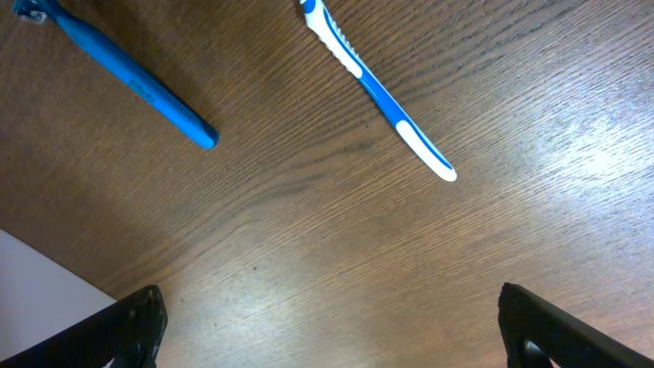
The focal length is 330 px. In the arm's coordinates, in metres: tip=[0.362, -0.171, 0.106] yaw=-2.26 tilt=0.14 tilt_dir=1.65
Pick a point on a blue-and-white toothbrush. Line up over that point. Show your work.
Blue-and-white toothbrush: pixel (321, 24)
Spot straight below the gripper: (344, 144)
Gap right in the picture ≈ -0.012 m
Gap up in the picture ≈ 0.065 m
Picture right, in the arm's axes = (cos(yaw), sin(yaw)) = (cos(-2.26), sin(-2.26)) = (-0.636, -0.772)
Picture up, in the arm's axes = (-sin(yaw), cos(yaw)) = (0.772, -0.636)
Move = gap right × picture right + gap up × picture up = -0.012 × (-0.636, -0.772) + 0.065 × (0.772, -0.636) = (0.058, -0.032) m
Goal = tip + move = (0.362, -0.171) + (0.058, -0.032) = (0.420, -0.203) m
Distance to move = √(0.058² + (-0.032)²) = 0.066 m
Lined up to begin with (within 0.02 m)? 0.066 ≥ 0.02, so no
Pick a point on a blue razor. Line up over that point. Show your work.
Blue razor: pixel (148, 87)
Spot straight below the gripper: (344, 144)
Gap right in the picture ≈ -0.104 m
Gap up in the picture ≈ 0.033 m
Picture right, in the arm's axes = (cos(yaw), sin(yaw)) = (cos(-2.26), sin(-2.26)) = (-0.636, -0.772)
Picture up, in the arm's axes = (-sin(yaw), cos(yaw)) = (0.772, -0.636)
Move = gap right × picture right + gap up × picture up = -0.104 × (-0.636, -0.772) + 0.033 × (0.772, -0.636) = (0.092, 0.059) m
Goal = tip + move = (0.362, -0.171) + (0.092, 0.059) = (0.454, -0.112) m
Distance to move = √(0.092² + 0.059²) = 0.109 m
Lined up to begin with (within 0.02 m)? 0.109 ≥ 0.02, so no
